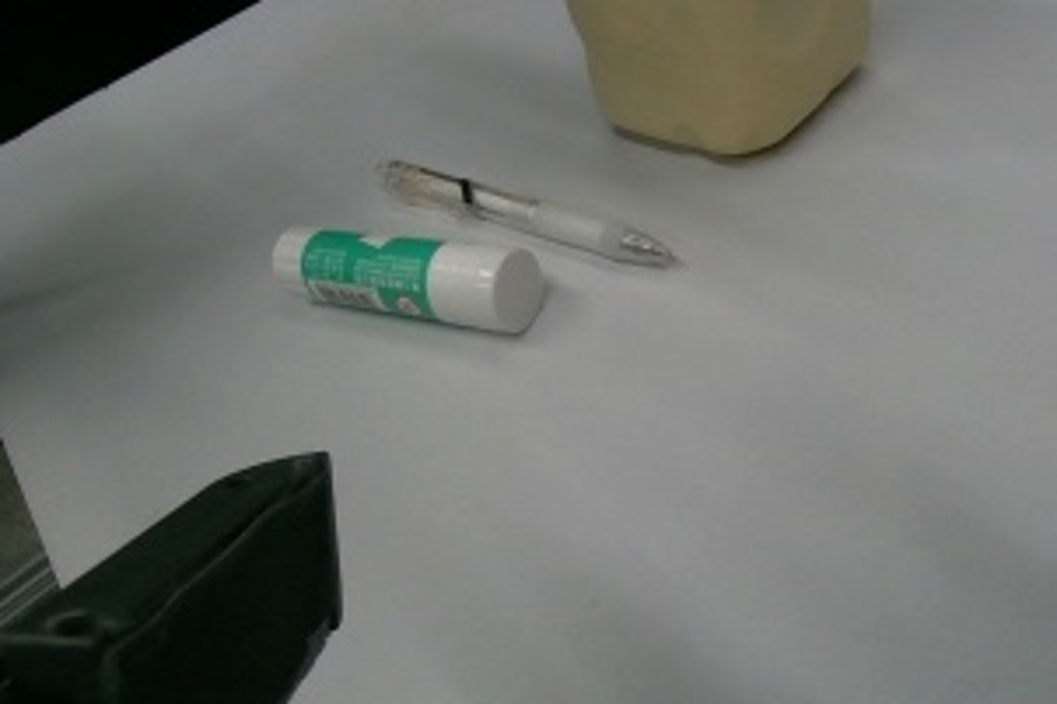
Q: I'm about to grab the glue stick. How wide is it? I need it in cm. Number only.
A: 2.3
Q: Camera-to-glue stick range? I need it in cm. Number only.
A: 22.7
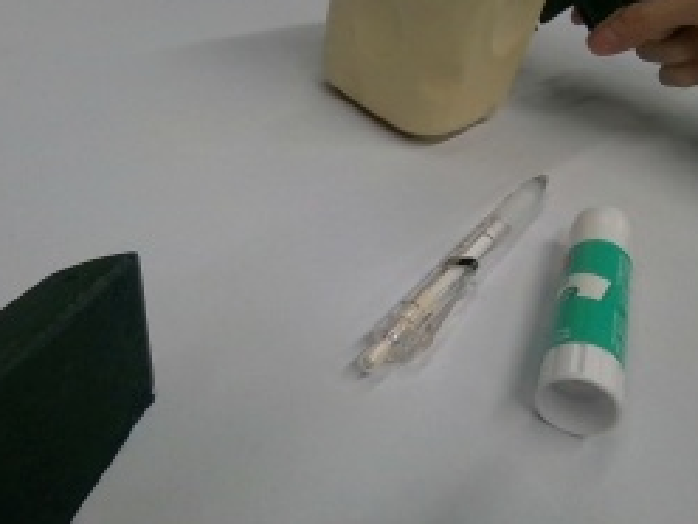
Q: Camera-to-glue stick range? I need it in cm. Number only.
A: 18.0
